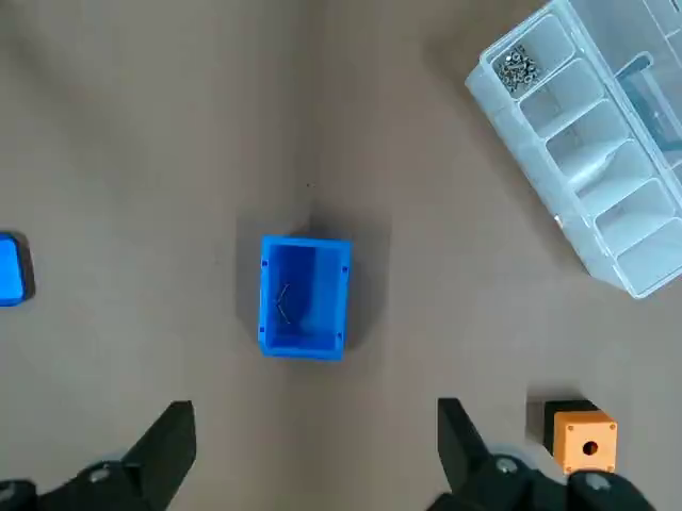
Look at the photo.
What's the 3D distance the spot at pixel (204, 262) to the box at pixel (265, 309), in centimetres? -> It's about 14 cm.
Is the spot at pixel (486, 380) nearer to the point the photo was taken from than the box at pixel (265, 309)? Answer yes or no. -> No
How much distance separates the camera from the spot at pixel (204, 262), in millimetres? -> 608 mm.
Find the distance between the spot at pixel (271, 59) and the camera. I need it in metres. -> Approximately 0.56 m.
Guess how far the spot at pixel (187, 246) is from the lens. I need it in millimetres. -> 605 mm from the camera.
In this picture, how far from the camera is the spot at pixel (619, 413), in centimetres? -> Estimated at 63 cm.
